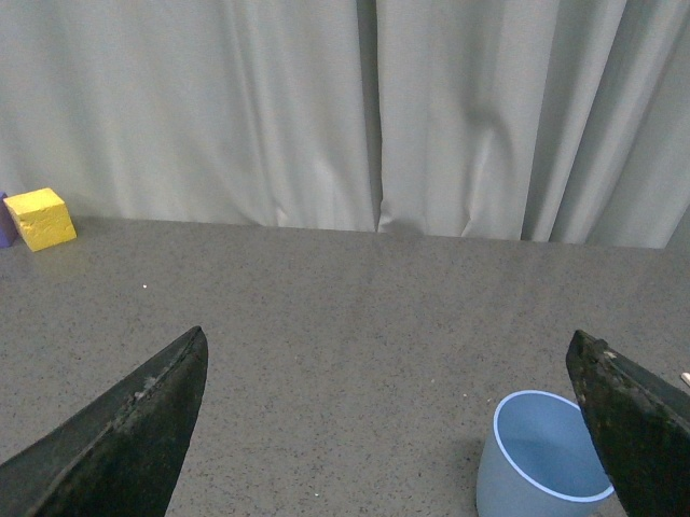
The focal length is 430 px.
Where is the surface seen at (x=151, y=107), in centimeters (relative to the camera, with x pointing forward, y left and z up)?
(59.2, 26.8, 21.9)

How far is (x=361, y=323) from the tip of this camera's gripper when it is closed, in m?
0.412

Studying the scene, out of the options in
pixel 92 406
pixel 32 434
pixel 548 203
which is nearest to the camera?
pixel 92 406

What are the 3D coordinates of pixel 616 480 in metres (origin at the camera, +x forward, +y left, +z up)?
(0.084, -0.054, -0.043)

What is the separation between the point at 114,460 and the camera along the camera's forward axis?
65mm

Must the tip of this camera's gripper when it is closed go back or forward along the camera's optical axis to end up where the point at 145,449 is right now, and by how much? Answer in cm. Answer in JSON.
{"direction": "back", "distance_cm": 2.9}

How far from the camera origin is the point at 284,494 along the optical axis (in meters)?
0.336

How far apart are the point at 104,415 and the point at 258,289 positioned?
0.496m

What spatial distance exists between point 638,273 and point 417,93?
0.432 m

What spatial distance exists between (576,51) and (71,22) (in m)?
0.648

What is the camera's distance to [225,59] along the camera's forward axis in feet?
1.845

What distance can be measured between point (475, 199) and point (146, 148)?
1.635ft

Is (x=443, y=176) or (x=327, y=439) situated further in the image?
(x=443, y=176)

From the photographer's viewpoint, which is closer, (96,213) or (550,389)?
(550,389)

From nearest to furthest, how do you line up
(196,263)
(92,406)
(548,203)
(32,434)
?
(92,406) < (32,434) < (196,263) < (548,203)

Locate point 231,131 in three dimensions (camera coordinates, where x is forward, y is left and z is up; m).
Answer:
(0.614, 0.162, 0.190)

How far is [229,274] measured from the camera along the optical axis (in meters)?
0.585

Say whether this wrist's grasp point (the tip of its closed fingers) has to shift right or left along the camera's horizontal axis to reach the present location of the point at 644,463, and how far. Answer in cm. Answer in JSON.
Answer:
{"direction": "right", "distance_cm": 4.3}

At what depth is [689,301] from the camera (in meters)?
0.590

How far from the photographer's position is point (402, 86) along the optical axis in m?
0.557

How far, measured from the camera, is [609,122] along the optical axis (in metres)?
0.601

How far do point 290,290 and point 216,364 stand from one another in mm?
146

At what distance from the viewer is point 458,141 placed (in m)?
0.619

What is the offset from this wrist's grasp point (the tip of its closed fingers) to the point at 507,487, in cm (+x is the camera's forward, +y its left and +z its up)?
(17.3, -9.4, -12.5)

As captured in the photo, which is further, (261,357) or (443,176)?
(443,176)

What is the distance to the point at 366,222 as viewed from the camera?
68.4 cm

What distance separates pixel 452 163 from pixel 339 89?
19.7cm
